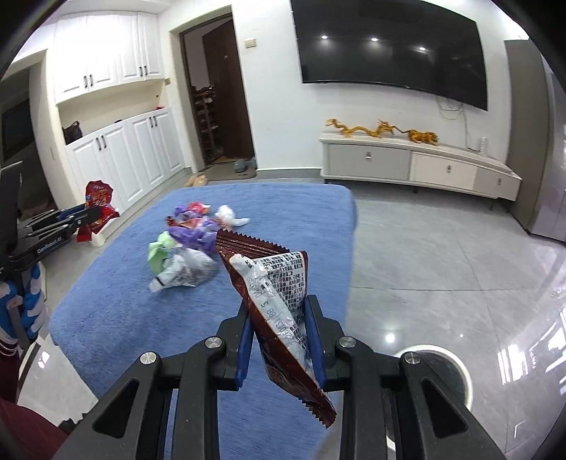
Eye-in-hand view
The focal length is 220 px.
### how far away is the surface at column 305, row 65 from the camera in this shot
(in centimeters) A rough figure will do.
About 112cm from the camera.

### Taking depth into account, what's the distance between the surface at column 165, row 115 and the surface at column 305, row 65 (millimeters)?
About 1652mm.

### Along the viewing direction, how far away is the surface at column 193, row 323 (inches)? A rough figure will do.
10in.

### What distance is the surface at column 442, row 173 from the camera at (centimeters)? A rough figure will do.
About 116cm.

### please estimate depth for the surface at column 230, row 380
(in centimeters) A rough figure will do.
Roughly 6cm.

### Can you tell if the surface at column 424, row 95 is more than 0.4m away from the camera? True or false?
true

